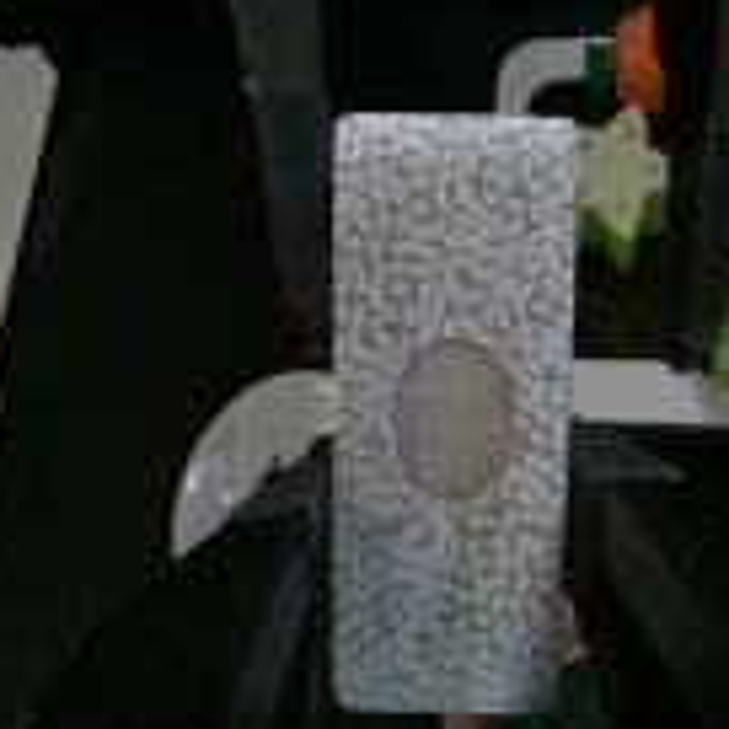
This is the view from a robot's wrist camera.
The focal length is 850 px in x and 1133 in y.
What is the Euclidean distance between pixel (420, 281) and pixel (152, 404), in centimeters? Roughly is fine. 31
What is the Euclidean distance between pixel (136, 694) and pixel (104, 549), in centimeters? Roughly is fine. 32
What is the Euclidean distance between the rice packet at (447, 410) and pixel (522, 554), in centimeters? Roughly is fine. 2
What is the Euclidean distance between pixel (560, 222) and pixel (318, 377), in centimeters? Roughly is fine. 26
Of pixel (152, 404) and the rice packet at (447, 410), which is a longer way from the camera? pixel (152, 404)
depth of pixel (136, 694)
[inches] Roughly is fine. 3
